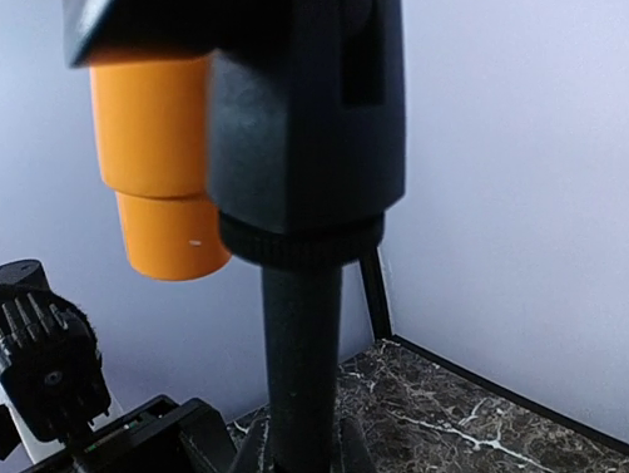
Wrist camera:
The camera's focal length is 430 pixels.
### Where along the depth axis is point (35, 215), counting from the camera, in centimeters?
54.1 centimeters

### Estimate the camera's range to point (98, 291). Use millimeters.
609 millimeters

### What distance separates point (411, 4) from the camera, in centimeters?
54.2 centimeters

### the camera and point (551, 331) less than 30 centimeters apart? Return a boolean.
false

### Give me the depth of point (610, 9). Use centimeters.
32.0 centimeters

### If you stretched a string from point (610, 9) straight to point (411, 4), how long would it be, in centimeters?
29.4 centimeters

